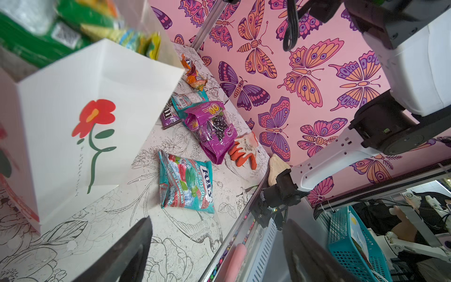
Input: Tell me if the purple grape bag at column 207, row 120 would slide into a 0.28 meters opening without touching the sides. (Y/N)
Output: Y
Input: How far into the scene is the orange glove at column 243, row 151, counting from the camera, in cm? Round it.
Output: 60 centimeters
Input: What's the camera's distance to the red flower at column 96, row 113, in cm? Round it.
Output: 13 centimeters
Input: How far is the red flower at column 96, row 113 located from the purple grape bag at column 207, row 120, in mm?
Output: 348 millimeters
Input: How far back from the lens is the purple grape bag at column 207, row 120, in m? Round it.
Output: 0.47 meters
